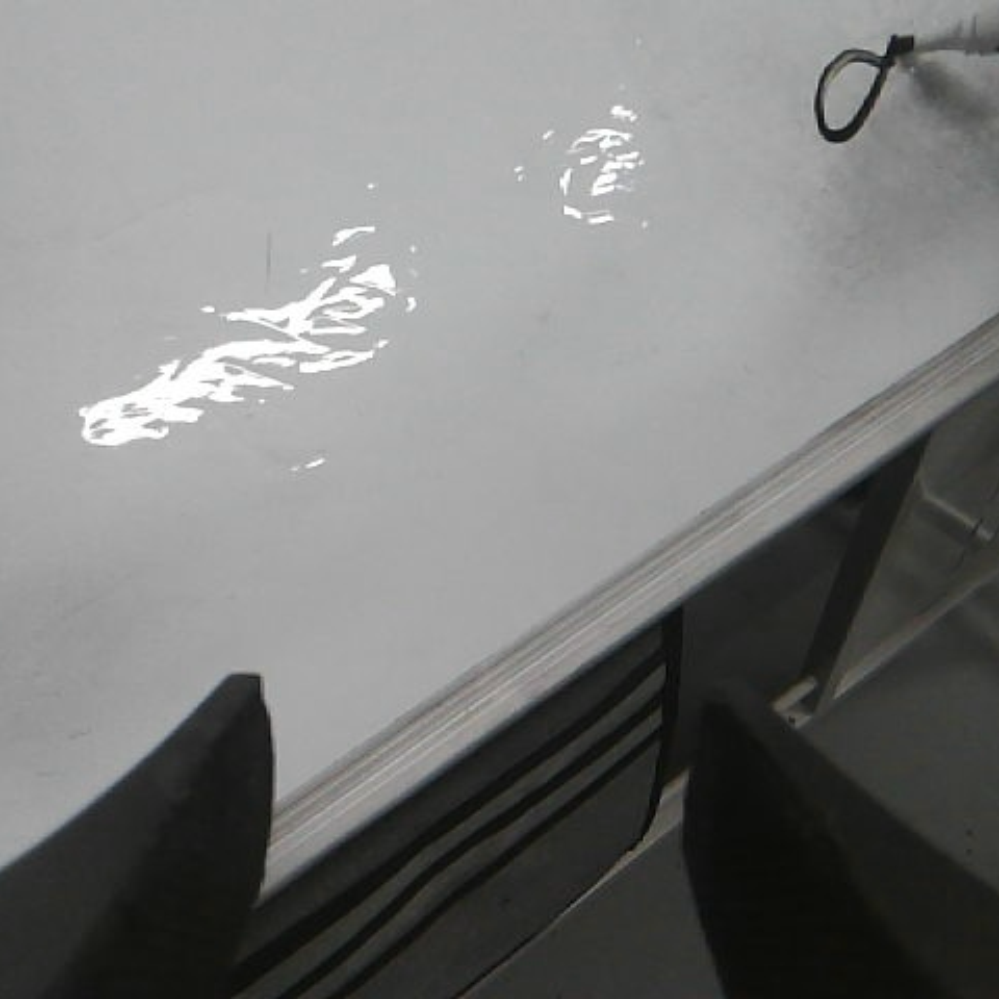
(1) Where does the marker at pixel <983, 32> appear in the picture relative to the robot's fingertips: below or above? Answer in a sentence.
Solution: The marker at pixel <983, 32> appears above the robot's fingertips in the picture.
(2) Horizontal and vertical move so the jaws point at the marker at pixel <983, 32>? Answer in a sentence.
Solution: The gripper is lined up with the marker at pixel <983, 32> once it moves 173 mm to the right and 84 mm up.
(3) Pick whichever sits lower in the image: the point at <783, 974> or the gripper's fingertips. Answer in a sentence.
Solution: The point at <783, 974> is lower in the image.
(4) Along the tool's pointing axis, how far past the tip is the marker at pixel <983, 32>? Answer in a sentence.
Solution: The forward offset of the marker at pixel <983, 32> from the gripper's fingertips along the gripper's pointing direction is 279 mm.
